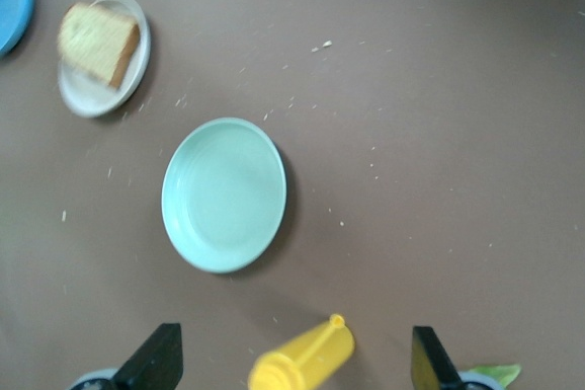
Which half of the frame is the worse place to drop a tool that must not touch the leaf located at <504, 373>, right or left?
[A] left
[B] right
[B] right
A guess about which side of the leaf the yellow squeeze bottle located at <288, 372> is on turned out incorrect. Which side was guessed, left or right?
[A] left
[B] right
[B] right
